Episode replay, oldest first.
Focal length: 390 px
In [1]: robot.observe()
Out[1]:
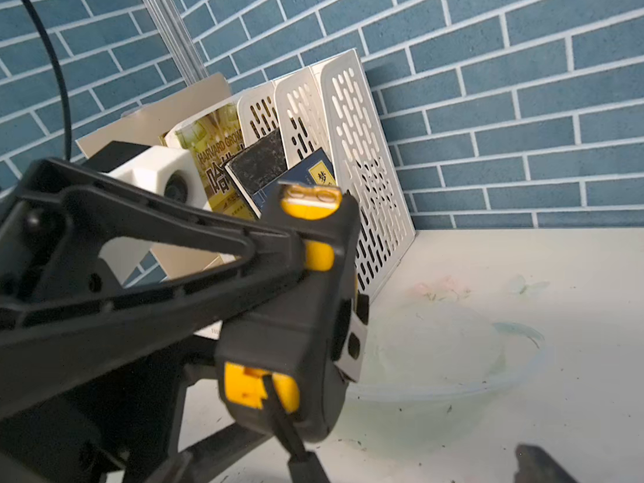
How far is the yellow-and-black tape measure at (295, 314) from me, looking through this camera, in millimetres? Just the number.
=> 114
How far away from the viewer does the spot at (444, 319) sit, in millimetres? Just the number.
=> 450
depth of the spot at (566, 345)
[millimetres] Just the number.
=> 360
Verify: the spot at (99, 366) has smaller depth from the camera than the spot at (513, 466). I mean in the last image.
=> Yep
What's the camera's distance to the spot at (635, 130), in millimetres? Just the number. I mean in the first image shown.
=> 418
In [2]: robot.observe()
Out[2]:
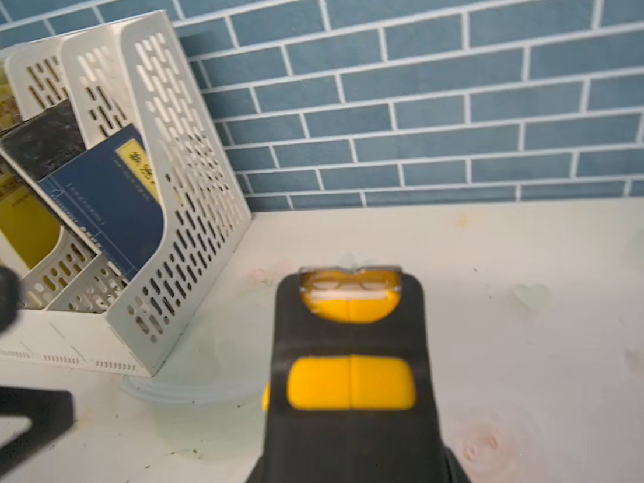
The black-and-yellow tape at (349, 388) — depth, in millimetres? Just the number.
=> 71
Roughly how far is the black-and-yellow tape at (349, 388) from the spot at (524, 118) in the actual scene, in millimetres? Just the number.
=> 482
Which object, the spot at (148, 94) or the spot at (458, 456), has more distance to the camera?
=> spot at (148, 94)
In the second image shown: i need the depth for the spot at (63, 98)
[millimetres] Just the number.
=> 512
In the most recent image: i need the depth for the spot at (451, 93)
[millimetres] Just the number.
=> 465
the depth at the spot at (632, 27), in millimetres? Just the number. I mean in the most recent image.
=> 375
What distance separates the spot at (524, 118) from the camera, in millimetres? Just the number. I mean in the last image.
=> 458
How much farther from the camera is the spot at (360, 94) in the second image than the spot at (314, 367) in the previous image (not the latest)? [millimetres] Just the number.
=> 392
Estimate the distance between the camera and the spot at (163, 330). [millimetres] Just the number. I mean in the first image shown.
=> 102
